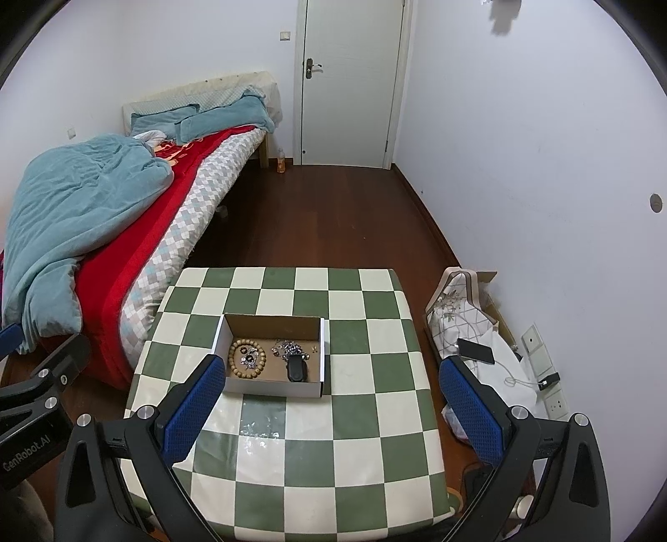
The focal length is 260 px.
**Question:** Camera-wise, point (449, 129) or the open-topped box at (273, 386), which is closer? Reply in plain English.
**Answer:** Of point (449, 129) and the open-topped box at (273, 386), the shallower in depth is the open-topped box at (273, 386).

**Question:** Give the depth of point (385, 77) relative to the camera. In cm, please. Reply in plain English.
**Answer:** From the lens, point (385, 77) is about 164.4 cm away.

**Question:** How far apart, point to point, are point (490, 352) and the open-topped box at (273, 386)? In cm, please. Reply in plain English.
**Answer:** Point (490, 352) and the open-topped box at (273, 386) sit about 76.1 cm from each other.

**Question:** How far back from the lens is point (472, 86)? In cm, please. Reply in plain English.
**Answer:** The distance between the lens and point (472, 86) is 86.8 cm.

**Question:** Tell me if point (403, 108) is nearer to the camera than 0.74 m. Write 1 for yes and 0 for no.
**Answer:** 0

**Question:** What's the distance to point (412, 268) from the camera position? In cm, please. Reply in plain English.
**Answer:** Measured from the camera, point (412, 268) is 133.6 cm away.

